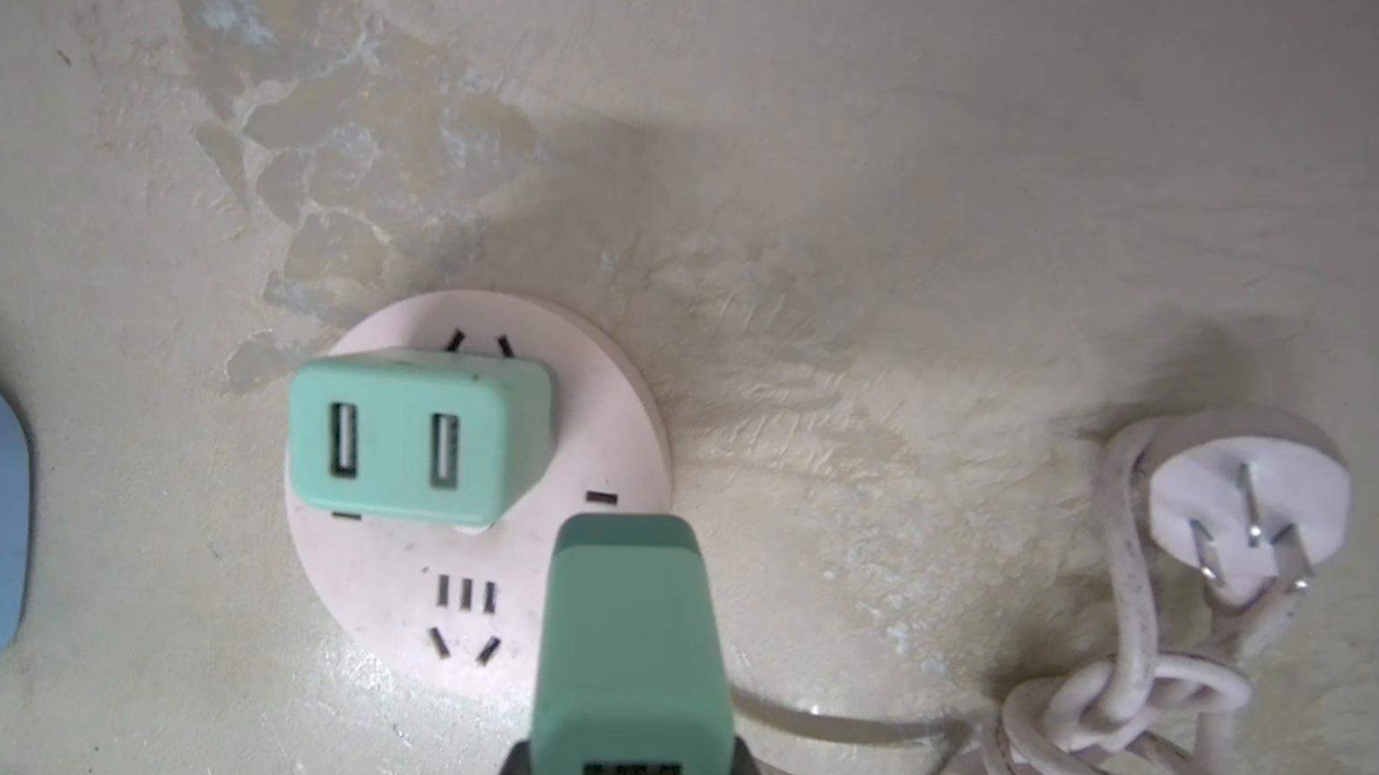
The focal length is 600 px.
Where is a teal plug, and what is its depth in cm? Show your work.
Pixel: (630, 702)
Opposite edges: (534, 718), (732, 718)
Size in the image = 732 - 534 = 198 px
Physical size ≈ 2.6 cm
Distance from the camera = focal length · physical size / size in the image = 600 · 2.6 / 198 = 7.9 cm
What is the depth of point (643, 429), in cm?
15.2
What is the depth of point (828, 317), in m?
0.17
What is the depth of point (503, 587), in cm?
15.7
